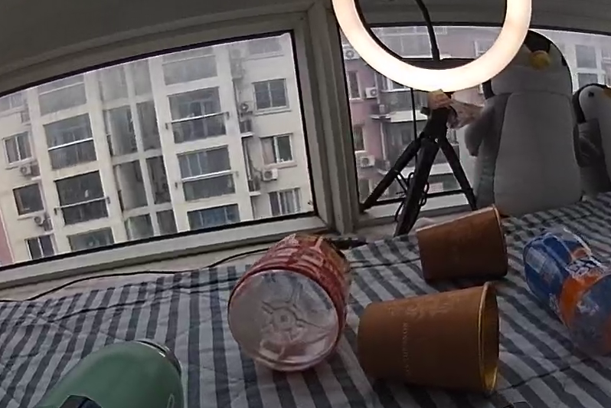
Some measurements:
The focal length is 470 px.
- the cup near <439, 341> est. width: 5.6 centimeters.
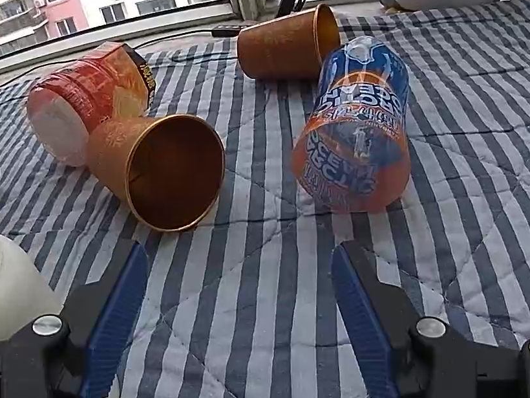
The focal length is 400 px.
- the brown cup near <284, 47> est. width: 5.6 centimeters.
